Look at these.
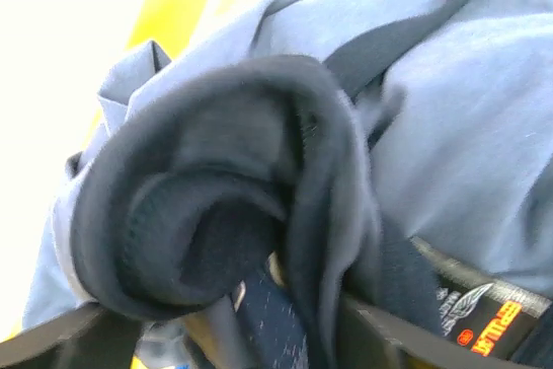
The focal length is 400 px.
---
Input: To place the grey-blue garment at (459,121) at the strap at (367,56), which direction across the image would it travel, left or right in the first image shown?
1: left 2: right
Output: 1: left
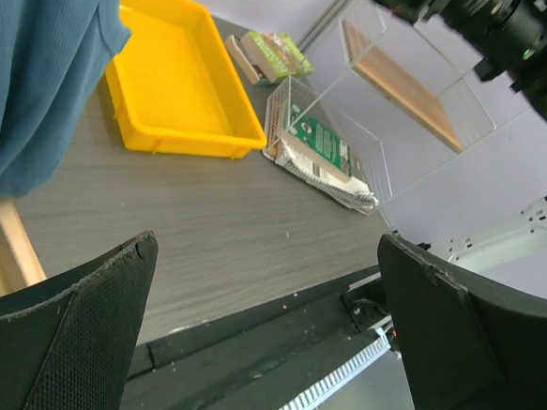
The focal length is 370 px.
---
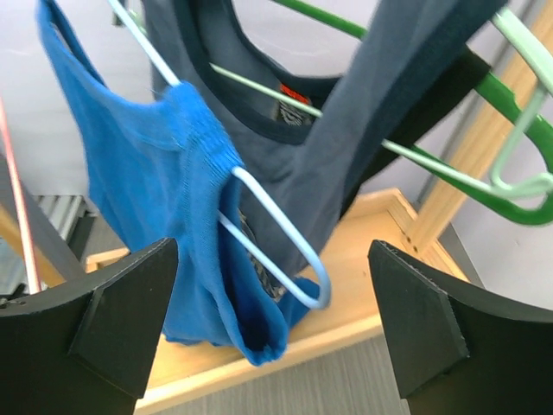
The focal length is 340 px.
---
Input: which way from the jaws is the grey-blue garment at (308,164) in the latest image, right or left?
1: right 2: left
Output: 1: right
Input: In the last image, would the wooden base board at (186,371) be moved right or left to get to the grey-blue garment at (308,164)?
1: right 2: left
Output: 1: right
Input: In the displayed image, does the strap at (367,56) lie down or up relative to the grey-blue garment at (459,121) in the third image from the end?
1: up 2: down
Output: 1: up
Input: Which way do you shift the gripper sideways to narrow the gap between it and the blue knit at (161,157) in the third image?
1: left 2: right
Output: 1: left
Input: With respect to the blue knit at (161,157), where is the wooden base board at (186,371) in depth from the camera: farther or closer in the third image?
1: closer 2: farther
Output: 2: farther
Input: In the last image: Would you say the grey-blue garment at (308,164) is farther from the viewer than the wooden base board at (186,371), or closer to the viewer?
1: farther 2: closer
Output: 2: closer
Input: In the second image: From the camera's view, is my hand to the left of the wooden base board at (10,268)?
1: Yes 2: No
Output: 2: No
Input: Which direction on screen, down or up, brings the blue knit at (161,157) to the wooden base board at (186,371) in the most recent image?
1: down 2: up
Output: 1: down
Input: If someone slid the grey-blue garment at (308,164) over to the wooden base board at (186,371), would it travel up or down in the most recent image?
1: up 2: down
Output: 2: down
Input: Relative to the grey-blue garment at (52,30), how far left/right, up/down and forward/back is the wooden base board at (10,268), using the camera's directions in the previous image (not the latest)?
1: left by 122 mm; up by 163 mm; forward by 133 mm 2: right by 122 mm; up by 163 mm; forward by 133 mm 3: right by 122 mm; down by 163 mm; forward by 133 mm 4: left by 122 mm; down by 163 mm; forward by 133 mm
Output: 4: left by 122 mm; down by 163 mm; forward by 133 mm
